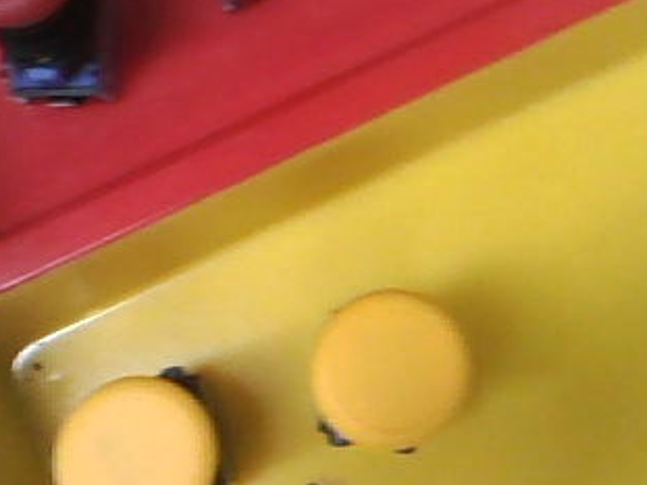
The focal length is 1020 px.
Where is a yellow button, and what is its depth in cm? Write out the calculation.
Pixel: (390, 371)
Edges: (312, 358), (469, 379)
Size in the image = sqrt((469 - 312)^2 + (379 - 358)^2) = 158 px
Actual size: about 3.7 cm
Distance = focal length * actual size / size in the image = 1020 * 3.7 / 158 = 23.9 cm
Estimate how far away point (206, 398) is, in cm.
31.3
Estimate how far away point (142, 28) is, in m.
0.327
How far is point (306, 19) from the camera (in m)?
0.325
